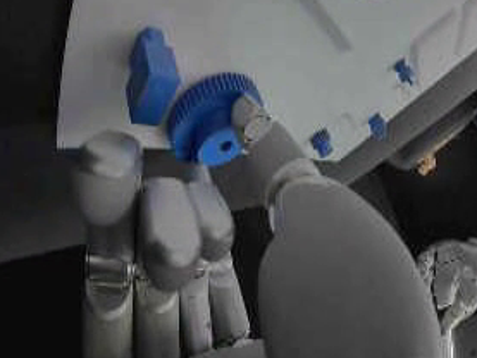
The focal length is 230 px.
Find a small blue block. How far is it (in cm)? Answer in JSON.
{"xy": [152, 74], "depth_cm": 6.5}
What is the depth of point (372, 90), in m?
0.21
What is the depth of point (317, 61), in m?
0.14
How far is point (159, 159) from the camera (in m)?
0.16
